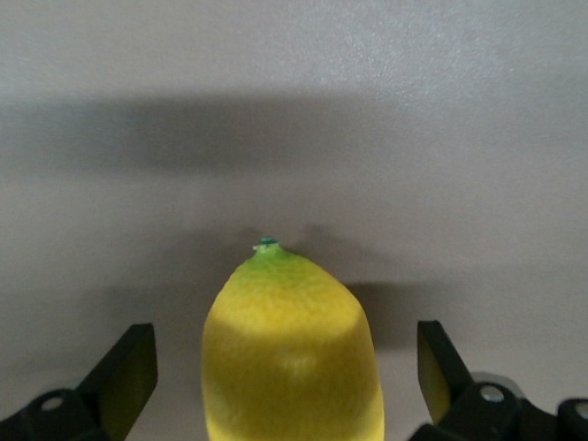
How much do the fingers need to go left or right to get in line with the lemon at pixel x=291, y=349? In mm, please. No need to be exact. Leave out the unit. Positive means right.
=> +3
